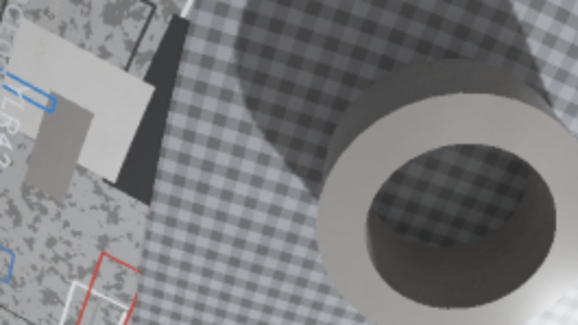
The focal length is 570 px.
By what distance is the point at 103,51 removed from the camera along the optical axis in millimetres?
250

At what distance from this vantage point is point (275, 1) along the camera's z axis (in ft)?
0.758

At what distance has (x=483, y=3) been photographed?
21.9 cm

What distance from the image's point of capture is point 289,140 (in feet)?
0.842

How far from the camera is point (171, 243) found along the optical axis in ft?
0.946

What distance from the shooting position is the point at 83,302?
0.315 m

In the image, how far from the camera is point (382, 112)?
7.90 inches

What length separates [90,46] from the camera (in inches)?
9.82
